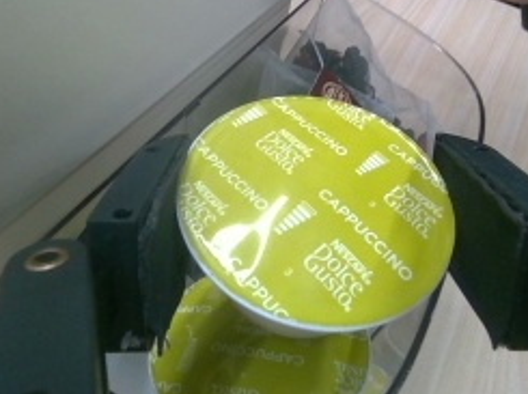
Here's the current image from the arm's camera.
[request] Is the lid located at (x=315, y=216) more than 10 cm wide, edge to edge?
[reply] no
